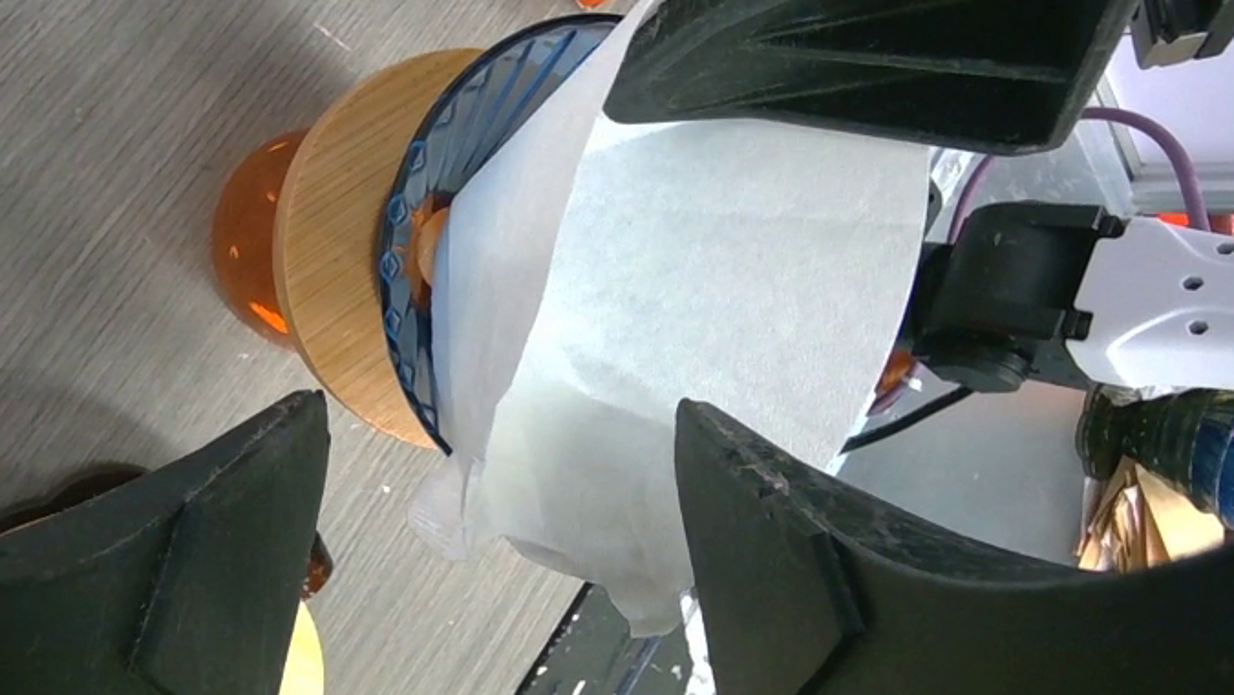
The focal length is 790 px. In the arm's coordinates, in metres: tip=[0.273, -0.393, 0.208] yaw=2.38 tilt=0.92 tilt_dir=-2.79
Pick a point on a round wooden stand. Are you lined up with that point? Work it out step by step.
Round wooden stand: at (298, 209)
Spot straight below the gripper: (401, 377)
Offset right in the picture ≈ -0.025 m
Offset up in the picture ≈ 0.040 m
Picture right, in the arm's axes = (cos(yaw), sin(yaw)) = (cos(2.38), sin(2.38)) = (-0.724, 0.690)
Picture up, in the arm's axes = (-sin(yaw), cos(yaw)) = (-0.690, -0.724)
Move = offset right · picture right + offset up · picture up = -0.025 · (-0.724, 0.690) + 0.040 · (-0.690, -0.724) = (-0.009, -0.046) m
Target = tip + move = (0.273, -0.393) + (-0.009, -0.046) = (0.264, -0.439) m
Length of the move = √((-0.009)² + (-0.046)²) = 0.047 m
Lined up (within 0.02 m)? 0.047 ≥ 0.02, so no
